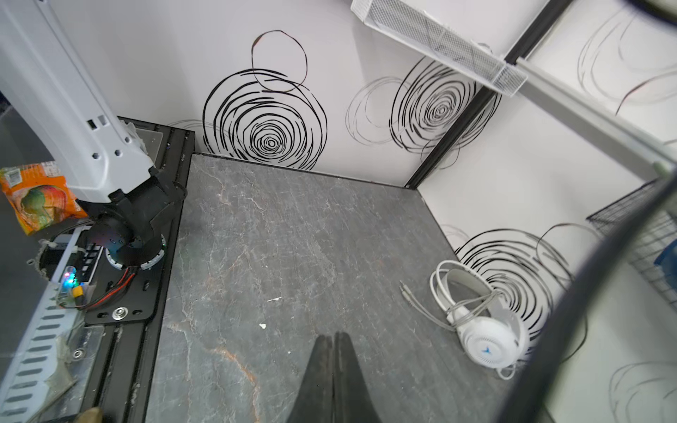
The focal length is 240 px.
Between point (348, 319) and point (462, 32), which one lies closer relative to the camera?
point (348, 319)

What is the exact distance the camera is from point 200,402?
0.965 feet

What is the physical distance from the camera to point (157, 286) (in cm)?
34.2

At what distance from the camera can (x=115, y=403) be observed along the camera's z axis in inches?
10.48

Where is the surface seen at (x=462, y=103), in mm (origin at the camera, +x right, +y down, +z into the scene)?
(394, -299, 707)

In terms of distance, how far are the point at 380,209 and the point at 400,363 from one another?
37.3cm

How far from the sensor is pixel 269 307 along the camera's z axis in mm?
397

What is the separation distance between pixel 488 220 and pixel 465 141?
0.827 ft

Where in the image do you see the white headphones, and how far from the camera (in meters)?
(487, 344), 0.457 meters

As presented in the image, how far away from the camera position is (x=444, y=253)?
2.251 feet

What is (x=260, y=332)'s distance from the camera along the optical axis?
36.9cm

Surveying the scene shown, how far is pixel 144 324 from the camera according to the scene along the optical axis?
31.8 cm

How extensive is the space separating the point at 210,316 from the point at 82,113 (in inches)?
10.83

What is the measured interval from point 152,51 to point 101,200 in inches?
14.08

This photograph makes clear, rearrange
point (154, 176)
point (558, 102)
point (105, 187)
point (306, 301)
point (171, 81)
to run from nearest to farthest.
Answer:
point (105, 187) → point (154, 176) → point (306, 301) → point (171, 81) → point (558, 102)

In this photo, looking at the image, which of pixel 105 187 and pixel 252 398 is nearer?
pixel 105 187

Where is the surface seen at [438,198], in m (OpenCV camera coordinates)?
(0.377, -0.040, 0.830)

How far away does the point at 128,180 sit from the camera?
10.00 inches
